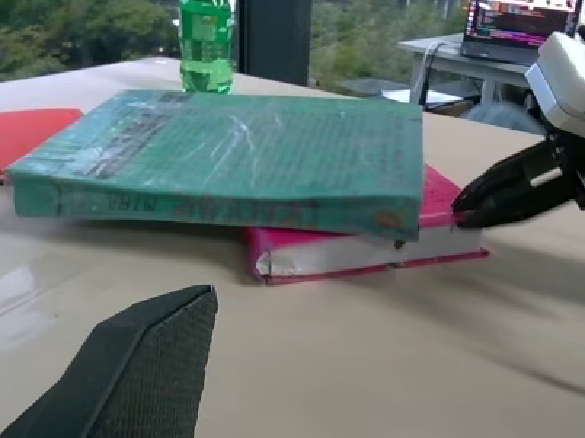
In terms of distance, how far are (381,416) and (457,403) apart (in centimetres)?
3.5

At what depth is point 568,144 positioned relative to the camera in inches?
11.12

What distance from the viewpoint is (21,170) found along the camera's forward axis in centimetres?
34.8

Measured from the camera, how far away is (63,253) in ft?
1.10

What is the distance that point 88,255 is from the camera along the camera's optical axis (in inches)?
13.21

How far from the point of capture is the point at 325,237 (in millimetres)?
327

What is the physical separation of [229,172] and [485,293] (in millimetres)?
167

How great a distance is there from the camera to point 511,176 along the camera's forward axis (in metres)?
0.32

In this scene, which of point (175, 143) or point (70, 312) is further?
point (175, 143)

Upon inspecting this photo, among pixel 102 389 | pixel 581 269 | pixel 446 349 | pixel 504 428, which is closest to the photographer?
pixel 102 389

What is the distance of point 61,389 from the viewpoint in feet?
0.22

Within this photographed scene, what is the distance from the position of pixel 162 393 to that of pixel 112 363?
1.1 centimetres

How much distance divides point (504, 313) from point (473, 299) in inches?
0.78

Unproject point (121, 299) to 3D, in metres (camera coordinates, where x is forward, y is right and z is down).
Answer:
(0.298, -0.085, 0.041)

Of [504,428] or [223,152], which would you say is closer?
[504,428]

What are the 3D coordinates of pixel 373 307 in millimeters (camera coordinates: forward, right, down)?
(303, 43, 48)

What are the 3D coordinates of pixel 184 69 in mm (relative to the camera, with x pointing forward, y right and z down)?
(675, -119, -167)

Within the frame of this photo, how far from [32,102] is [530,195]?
498mm

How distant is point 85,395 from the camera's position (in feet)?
0.22

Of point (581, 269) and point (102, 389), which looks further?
point (581, 269)

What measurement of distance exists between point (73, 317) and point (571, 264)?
0.969 ft

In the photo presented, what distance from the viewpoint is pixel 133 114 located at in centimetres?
44.3

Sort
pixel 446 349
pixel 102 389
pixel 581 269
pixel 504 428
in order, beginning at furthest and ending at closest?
pixel 581 269 > pixel 446 349 > pixel 504 428 > pixel 102 389
